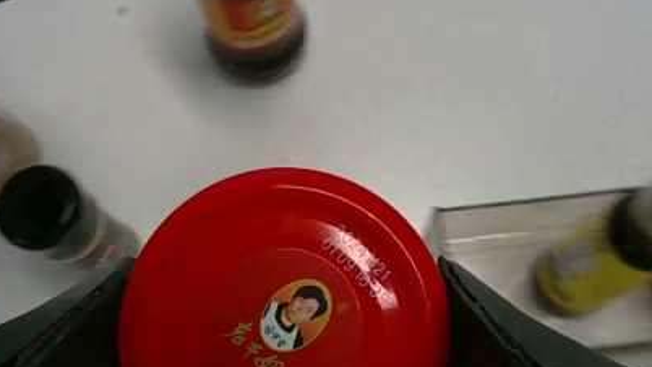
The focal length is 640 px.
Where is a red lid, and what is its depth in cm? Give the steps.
Pixel: (286, 322)
Edge pixels: (120, 337), (448, 337)
Apparent size = 448 - 120 = 328 px
Physical size ≈ 6.4 cm
Depth = focal length · physical size / apparent size = 640 · 6.4 / 328 = 12.5 cm
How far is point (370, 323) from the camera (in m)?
0.122
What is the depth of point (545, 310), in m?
0.366
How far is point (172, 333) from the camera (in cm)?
12.1
